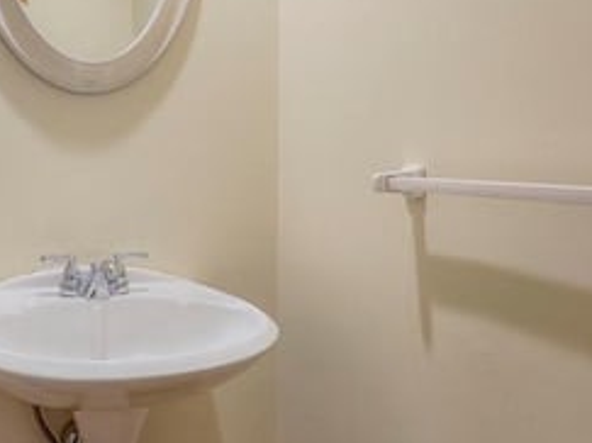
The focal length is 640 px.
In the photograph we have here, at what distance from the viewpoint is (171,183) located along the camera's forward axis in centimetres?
134

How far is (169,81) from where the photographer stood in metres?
1.32

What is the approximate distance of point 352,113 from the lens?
4.16ft

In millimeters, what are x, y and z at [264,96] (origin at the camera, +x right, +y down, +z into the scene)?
(-83, -283, 1448)

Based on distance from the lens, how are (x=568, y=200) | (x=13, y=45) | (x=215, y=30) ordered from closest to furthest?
(x=568, y=200) → (x=13, y=45) → (x=215, y=30)

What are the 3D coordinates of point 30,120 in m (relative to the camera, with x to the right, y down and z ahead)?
(-0.52, -0.20, 1.17)

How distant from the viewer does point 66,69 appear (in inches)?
46.4

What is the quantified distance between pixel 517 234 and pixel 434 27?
34cm

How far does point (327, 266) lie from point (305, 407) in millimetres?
310

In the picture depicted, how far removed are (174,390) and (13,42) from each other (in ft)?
2.34

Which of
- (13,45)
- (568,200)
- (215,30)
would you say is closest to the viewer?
(568,200)

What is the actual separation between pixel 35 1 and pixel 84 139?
0.30 meters

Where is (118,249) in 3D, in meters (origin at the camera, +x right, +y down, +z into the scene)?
(-0.37, 0.06, 1.29)

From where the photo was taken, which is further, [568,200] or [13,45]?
[13,45]

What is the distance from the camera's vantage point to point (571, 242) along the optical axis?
0.95 m

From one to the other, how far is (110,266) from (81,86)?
0.37 meters

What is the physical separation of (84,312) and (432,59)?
736mm

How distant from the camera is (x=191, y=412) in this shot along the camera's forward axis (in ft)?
4.64

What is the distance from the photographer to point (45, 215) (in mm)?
1201

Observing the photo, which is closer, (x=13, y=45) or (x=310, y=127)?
(x=13, y=45)

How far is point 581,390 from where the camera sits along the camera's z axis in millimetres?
958

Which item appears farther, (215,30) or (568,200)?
(215,30)

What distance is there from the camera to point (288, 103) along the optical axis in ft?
4.70
